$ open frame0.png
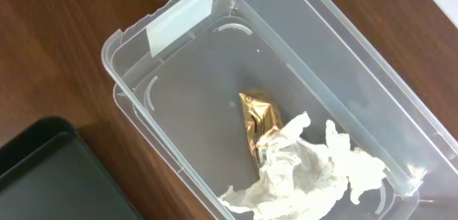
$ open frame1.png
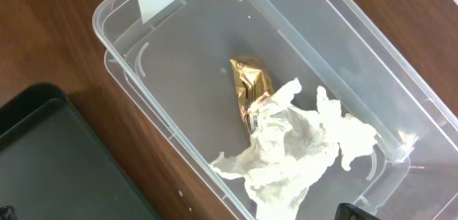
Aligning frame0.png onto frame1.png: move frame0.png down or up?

up

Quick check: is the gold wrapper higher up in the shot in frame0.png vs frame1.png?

no

